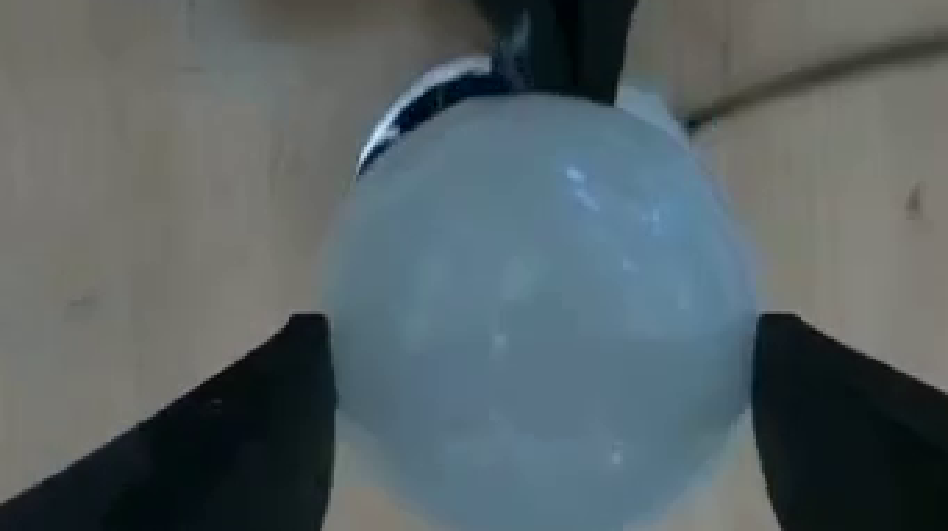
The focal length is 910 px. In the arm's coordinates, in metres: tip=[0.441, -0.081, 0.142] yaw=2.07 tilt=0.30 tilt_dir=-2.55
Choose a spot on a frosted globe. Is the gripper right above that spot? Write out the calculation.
Frosted globe: pixel (529, 348)
Going straight down, the gripper lands at: (538, 346)
Offset right in the picture ≈ -0.002 m
Offset up in the picture ≈ 0.001 m
Picture right, in the arm's axes = (cos(yaw), sin(yaw)) = (cos(2.07), sin(2.07)) = (-0.479, 0.878)
Picture up, in the arm's axes = (-sin(yaw), cos(yaw)) = (-0.878, -0.479)
Move = offset right · picture right + offset up · picture up = -0.002 · (-0.479, 0.878) + 0.001 · (-0.878, -0.479) = (0.000, -0.002) m
Goal = tip + move = (0.441, -0.081) + (0.000, -0.002) = (0.441, -0.083) m
Length of the move = √(0.000² + (-0.002)²) = 0.002 m
Lined up (within 0.02 m)? 0.002 < 0.02, so yes
